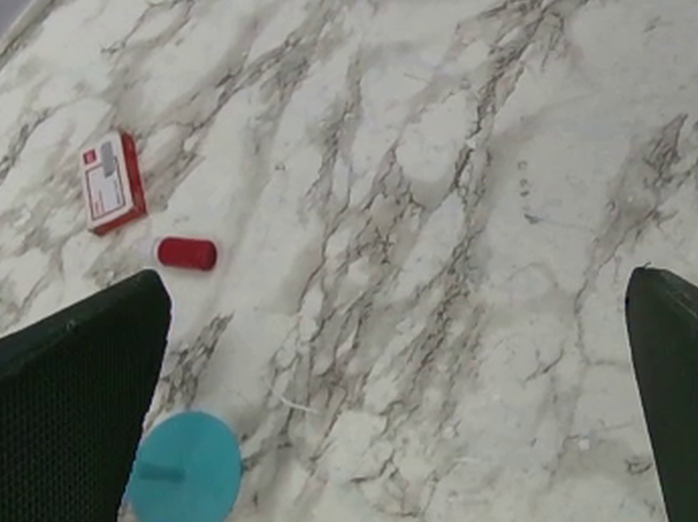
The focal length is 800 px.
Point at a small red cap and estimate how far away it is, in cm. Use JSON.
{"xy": [183, 253], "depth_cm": 51.4}
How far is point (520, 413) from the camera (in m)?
0.433
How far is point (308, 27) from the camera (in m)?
0.578
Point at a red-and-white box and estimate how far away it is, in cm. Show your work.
Location: (112, 177)
Edge pixels: (84, 186), (140, 177)
Size in the image = √((140 - 84)² + (186 - 177)²) = 57 px
Actual size ≈ 4.0 cm
Depth = focal length · actual size / size in the image = 800 · 4.0 / 57 = 56.1 cm
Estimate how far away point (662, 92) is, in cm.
48.2
